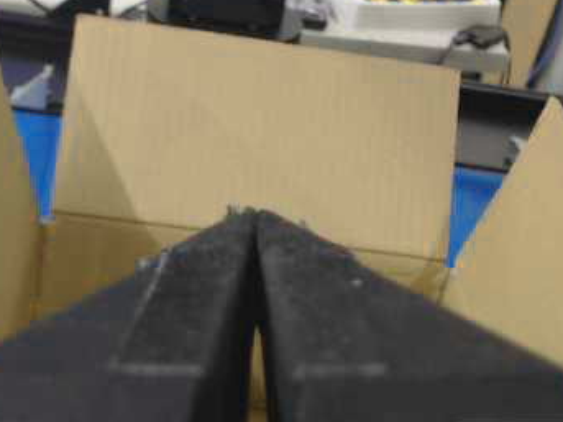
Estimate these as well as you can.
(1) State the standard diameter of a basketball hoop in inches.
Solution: 18 inches
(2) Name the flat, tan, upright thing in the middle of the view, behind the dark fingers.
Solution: A cardboard box flap
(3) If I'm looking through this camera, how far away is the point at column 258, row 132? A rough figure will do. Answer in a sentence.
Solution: The depth is 49 centimeters.
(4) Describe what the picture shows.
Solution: Dark gripper fingers point into an open cardboard box with raised flaps, with a blue surface and blurry equipment behind it.
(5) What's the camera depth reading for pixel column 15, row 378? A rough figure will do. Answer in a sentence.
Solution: Its depth is about 10 centimeters.
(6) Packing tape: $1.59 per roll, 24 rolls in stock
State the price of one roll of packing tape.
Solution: $1.59
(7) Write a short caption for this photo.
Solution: Gripper over an open cardboard box
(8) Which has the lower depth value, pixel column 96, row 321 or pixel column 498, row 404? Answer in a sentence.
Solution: Pixel column 498, row 404 is closer.
